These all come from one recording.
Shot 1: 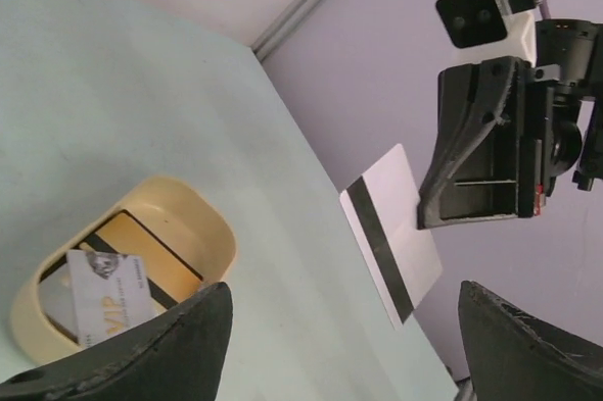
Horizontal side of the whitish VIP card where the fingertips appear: right
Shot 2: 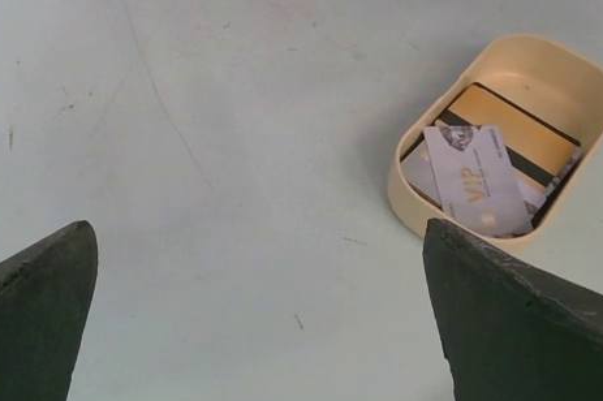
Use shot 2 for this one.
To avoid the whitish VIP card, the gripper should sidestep left.
